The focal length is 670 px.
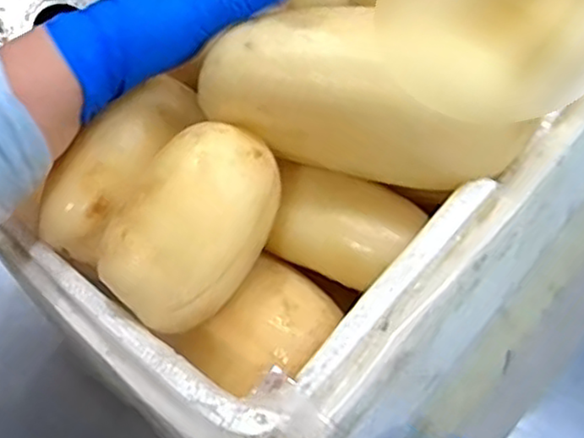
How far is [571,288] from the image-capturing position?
40.8cm

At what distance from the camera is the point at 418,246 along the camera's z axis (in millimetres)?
306

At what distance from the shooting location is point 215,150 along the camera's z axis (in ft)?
1.031

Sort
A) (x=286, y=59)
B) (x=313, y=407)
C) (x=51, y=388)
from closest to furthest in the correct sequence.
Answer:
1. (x=313, y=407)
2. (x=286, y=59)
3. (x=51, y=388)

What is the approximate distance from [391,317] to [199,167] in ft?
0.338

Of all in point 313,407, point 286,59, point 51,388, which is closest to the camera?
point 313,407

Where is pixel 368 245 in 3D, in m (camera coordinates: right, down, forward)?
(0.034, 0.012, 0.352)

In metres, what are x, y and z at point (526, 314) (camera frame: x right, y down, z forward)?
(0.110, 0.045, 0.375)

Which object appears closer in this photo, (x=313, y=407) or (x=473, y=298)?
(x=313, y=407)

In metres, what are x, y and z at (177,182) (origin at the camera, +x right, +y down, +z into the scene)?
(-0.053, -0.017, 0.306)

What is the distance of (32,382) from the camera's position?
536mm

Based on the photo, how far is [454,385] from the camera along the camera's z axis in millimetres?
345

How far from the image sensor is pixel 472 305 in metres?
0.322

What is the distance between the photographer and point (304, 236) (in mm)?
357

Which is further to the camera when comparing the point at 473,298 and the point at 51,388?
the point at 51,388

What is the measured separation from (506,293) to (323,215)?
0.290 ft

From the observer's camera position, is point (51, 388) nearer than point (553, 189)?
No

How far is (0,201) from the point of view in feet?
1.017

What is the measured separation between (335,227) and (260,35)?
10.4 centimetres

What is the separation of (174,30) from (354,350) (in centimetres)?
17.0

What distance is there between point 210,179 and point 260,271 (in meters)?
0.070

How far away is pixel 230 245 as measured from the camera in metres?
0.311

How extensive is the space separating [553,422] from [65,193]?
474 mm
